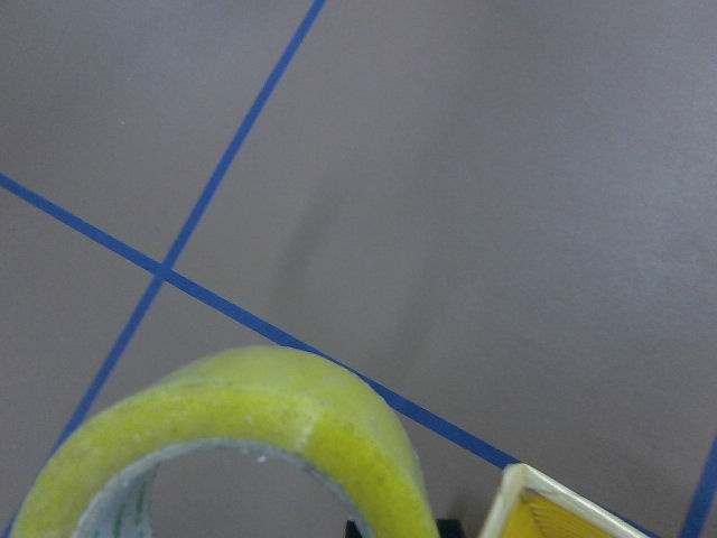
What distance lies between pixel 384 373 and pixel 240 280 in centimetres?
13.2

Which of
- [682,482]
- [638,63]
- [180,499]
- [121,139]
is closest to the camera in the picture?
[682,482]

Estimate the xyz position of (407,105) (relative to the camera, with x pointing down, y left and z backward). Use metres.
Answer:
(-0.129, -0.039, -0.413)

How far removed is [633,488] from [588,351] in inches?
3.36

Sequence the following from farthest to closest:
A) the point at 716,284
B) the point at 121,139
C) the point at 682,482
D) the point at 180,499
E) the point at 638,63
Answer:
the point at 121,139 > the point at 638,63 > the point at 180,499 > the point at 716,284 > the point at 682,482

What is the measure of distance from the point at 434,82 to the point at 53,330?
0.366 m

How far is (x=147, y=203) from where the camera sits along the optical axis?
0.432m

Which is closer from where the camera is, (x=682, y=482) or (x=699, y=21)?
(x=682, y=482)

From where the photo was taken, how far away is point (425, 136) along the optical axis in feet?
1.322

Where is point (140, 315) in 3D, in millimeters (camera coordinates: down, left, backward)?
(38, 171, -406)

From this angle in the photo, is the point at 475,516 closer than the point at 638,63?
Yes

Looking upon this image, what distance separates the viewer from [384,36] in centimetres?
43.4

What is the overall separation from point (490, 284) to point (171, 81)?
1.081 feet

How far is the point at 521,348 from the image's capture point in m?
0.349

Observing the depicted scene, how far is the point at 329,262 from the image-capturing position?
390 millimetres

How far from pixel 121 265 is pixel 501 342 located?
303 mm

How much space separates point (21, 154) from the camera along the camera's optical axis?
1.545 ft

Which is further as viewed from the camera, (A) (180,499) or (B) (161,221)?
(B) (161,221)

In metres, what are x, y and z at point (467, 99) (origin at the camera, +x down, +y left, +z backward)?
(-0.132, -0.085, -0.405)

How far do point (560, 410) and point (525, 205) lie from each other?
143 mm

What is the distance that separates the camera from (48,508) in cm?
9.9

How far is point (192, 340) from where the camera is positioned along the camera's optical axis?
39.3cm

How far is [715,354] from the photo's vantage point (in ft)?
1.074
